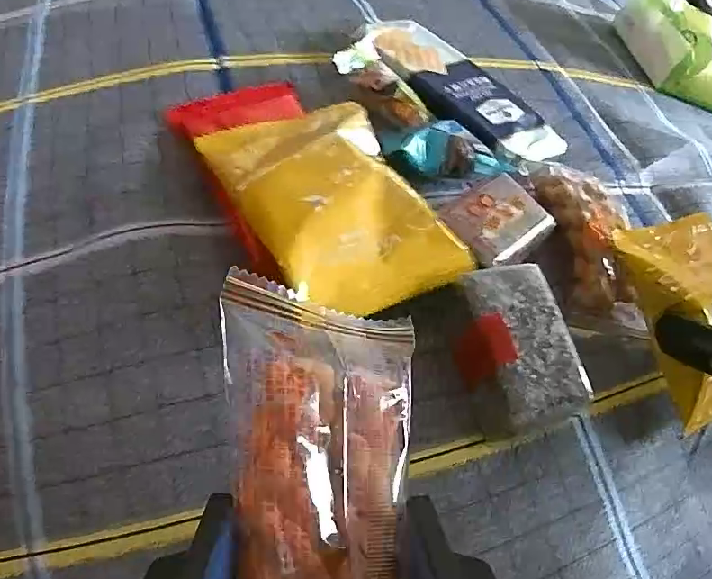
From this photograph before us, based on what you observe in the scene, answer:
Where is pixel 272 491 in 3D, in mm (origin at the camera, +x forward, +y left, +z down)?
(107, 17, 41)

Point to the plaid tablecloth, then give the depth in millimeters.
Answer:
(109, 317), 185 millimeters

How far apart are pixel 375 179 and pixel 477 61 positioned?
0.579ft

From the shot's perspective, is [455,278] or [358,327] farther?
[455,278]

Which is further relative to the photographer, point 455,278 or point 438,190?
point 438,190

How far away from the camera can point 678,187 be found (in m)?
0.305

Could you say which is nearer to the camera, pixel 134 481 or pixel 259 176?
pixel 134 481

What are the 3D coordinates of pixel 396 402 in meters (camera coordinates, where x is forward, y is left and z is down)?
(0.122, -0.009, 0.025)

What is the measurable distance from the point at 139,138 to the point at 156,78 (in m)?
0.047

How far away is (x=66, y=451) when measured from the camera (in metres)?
0.157

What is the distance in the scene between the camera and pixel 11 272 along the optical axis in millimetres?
186

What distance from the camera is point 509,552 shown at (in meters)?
0.170

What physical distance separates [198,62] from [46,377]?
184 millimetres

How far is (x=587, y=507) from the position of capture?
0.610ft

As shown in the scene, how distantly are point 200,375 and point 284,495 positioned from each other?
8.4 centimetres

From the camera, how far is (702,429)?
217mm

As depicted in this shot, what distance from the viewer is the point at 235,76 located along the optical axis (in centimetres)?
26.9

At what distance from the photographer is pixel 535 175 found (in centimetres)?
26.2
